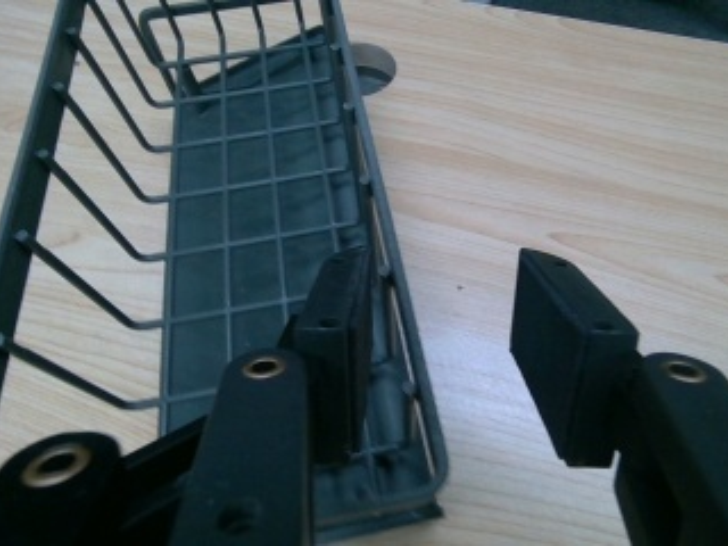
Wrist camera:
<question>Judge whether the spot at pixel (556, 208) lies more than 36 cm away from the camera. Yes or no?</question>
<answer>no</answer>
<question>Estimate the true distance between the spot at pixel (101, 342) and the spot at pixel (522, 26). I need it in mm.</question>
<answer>293 mm</answer>
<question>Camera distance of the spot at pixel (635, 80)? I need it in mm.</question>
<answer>272 mm</answer>
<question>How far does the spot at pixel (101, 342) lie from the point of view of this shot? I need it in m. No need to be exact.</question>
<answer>0.22 m</answer>
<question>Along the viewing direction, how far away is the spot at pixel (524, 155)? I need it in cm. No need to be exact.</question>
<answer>25 cm</answer>
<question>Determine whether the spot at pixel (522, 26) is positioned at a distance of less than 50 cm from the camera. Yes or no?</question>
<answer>yes</answer>
